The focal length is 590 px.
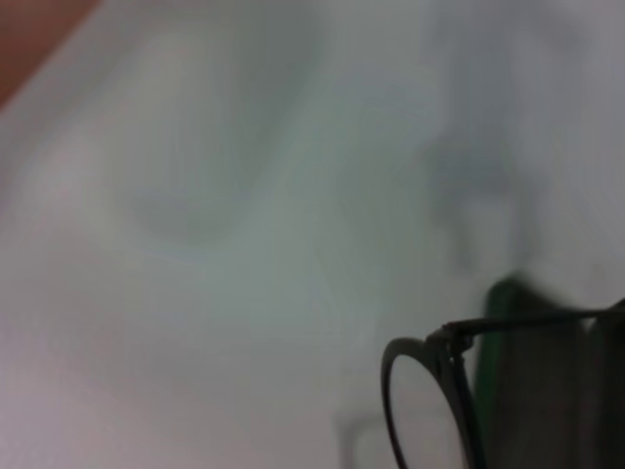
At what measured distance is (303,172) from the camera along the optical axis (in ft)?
1.075

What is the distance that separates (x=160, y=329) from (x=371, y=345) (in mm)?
111

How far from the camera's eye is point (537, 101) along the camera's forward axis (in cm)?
46.0

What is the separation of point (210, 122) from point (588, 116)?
1.089 feet

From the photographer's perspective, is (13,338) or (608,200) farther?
(608,200)

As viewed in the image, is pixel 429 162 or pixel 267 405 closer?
pixel 267 405

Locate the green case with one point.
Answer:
[508, 371]

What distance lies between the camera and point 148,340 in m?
0.254

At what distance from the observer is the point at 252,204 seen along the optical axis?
1.001 feet

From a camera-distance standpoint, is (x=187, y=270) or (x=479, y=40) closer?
(x=187, y=270)

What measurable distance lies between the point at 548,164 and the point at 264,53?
0.765ft

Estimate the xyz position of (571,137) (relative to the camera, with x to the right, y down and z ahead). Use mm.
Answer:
(198, -78, 469)

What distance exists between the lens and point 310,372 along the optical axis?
0.288 metres

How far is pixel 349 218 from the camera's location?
0.333 meters

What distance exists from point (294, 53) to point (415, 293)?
15.8cm

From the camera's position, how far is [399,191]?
360 mm

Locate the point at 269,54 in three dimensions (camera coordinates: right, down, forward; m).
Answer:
(-0.029, -0.105, 0.341)

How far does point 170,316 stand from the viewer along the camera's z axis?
26.3cm

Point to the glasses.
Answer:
(425, 401)
